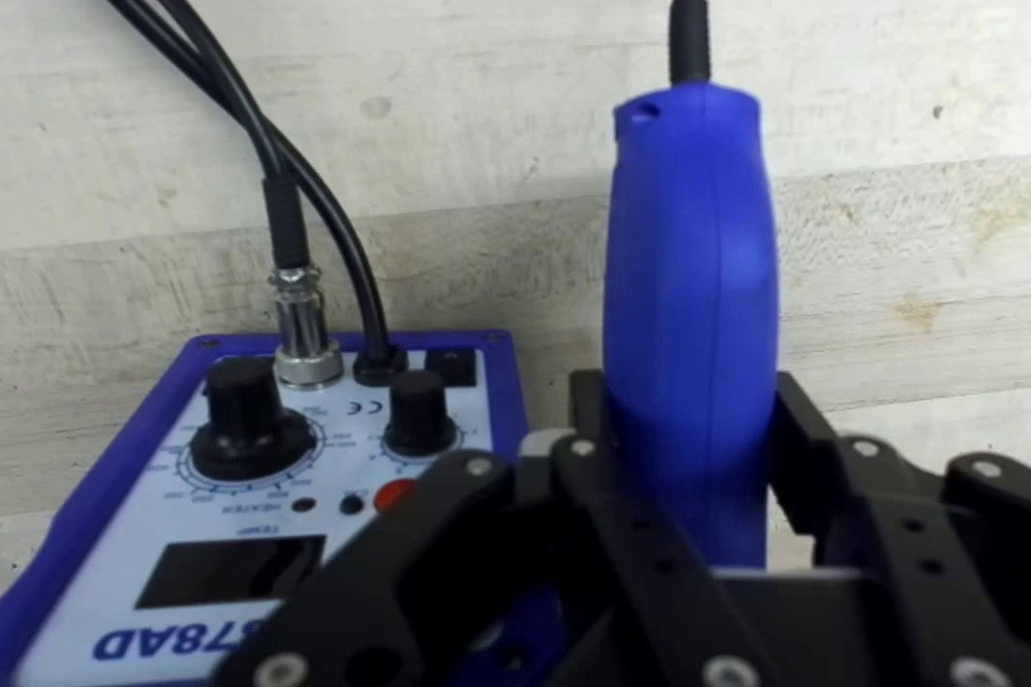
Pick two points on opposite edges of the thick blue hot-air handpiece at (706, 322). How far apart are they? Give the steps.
Real size: about 3.4 cm
Endpoints: (604, 320), (776, 325)
Apparent size = sqrt((776 - 604)^2 + (325 - 320)^2) = 172 px
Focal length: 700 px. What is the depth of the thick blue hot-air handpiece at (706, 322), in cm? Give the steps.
Depth = focal length * real size / apparent size = 700 * 3.4 / 172 = 13.8 cm
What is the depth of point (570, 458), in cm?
12.3
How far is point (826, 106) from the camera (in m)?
0.217
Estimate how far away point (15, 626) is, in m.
0.120
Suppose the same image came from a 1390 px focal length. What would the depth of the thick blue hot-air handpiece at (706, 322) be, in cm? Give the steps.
Depth = focal length * real size / apparent size = 1390 * 3.4 / 172 = 27.5 cm
